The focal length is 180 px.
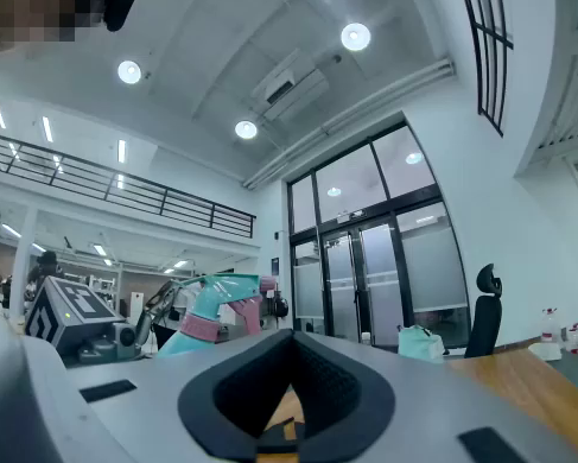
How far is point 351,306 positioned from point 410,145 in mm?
3226

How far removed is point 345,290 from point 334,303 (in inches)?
14.30

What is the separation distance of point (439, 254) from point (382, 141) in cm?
246.7

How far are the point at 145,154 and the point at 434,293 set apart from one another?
593.5 centimetres

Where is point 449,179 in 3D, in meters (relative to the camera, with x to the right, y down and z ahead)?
(2.369, -0.808, 2.077)

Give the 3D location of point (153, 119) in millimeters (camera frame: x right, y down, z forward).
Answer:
(-2959, -2486, 3071)

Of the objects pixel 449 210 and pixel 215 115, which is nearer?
pixel 449 210

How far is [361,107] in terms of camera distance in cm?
305.6

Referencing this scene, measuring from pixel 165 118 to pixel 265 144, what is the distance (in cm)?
248.0

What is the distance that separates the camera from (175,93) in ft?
9.58

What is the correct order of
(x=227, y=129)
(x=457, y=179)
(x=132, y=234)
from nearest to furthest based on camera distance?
(x=457, y=179) < (x=132, y=234) < (x=227, y=129)

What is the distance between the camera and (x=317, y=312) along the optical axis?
3424mm

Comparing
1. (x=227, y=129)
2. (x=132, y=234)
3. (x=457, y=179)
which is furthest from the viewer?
(x=227, y=129)

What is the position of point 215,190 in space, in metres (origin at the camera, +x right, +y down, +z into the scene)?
(-1.768, -0.995, 4.131)

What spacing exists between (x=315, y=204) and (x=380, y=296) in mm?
2368

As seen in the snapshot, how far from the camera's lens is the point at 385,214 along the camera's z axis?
2.93 meters

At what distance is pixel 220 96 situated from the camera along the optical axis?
3240 mm

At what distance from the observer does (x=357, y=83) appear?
3.06m

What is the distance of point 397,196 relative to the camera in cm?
281.8

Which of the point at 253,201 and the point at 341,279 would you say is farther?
the point at 253,201

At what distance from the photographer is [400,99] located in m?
2.78

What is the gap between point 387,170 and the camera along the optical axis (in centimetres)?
307.2

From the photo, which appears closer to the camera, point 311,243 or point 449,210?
point 449,210
